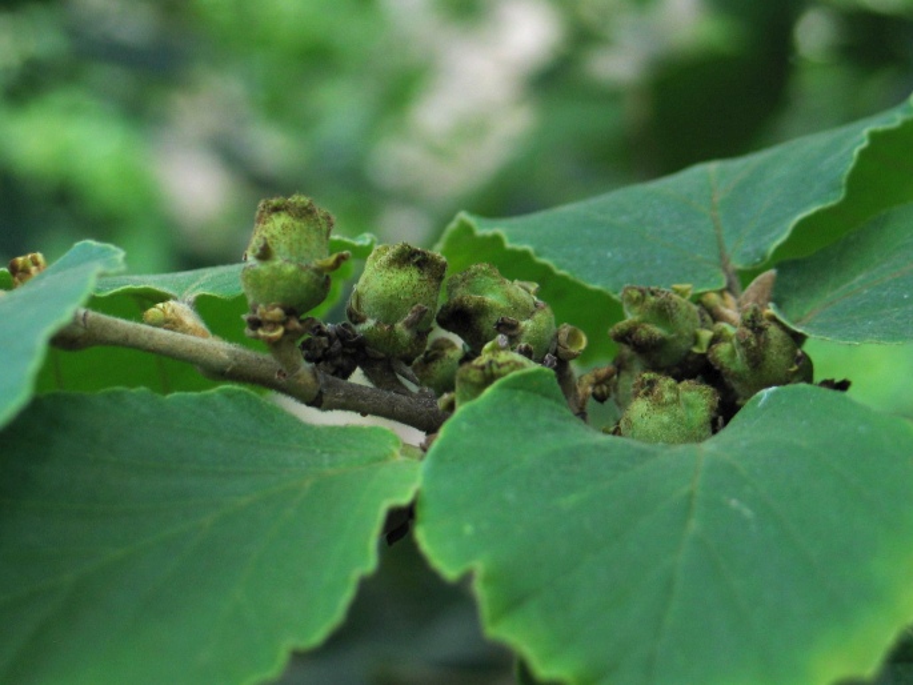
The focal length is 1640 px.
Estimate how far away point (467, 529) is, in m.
0.146
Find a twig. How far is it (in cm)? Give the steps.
Location: (249, 368)
Edge pixels: (71, 323), (444, 419)
Size in the image = √((444 − 71)² + (419 − 323)²) = 385 px
Physical size ≈ 4.0 cm
Distance = focal length × physical size ÷ size in the image = 1640 × 4.0 ÷ 385 = 17.0 cm
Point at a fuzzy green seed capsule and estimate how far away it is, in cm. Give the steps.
Location: (289, 255)
Edge pixels: (283, 308), (299, 195)
Size in the image = √((299 − 283)² + (308 − 195)²) = 114 px
Physical size ≈ 1.2 cm
Distance = focal length × physical size ÷ size in the image = 1640 × 1.2 ÷ 114 = 17.3 cm
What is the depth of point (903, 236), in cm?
19.0
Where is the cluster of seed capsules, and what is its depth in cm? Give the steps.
Location: (513, 331)
Edge pixels: (241, 279), (809, 379)
Size in the image = √((809 − 241)² + (379 − 279)²) = 577 px
Physical size ≈ 6.2 cm
Distance = focal length × physical size ÷ size in the image = 1640 × 6.2 ÷ 577 = 17.6 cm
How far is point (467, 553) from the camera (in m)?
0.144
